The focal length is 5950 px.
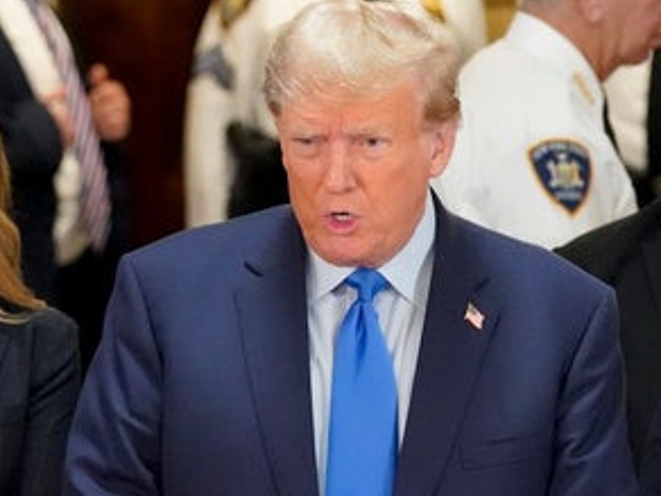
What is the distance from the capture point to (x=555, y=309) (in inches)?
320

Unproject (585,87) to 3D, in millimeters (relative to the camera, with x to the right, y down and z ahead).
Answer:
(482, -304, 11261)

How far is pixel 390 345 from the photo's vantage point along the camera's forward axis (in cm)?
809

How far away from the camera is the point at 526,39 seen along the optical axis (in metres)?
11.3

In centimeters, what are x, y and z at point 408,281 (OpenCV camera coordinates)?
(11, 5, 812)

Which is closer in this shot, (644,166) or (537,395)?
(537,395)

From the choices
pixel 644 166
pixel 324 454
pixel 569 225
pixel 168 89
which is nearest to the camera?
pixel 324 454

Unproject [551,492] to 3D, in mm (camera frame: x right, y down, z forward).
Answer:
(298, 330, 8012)

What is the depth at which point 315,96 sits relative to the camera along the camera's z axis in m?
8.12

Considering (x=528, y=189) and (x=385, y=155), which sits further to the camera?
(x=528, y=189)

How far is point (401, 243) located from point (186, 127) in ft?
29.4

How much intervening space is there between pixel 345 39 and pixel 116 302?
0.48m

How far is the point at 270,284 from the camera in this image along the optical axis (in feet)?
26.5

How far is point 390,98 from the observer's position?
8.11 m

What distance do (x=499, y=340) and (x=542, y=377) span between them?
77mm

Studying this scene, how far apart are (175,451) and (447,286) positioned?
44 centimetres

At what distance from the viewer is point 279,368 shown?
7.94 metres

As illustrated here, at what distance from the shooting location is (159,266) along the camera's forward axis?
26.8 ft

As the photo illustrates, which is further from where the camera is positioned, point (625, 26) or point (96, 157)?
point (96, 157)

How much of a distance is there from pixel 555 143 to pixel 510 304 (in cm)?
269

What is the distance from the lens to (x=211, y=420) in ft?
26.0

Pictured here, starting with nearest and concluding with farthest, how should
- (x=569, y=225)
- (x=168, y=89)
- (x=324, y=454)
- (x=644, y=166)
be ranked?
(x=324, y=454)
(x=569, y=225)
(x=644, y=166)
(x=168, y=89)

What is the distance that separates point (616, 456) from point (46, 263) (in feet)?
21.4
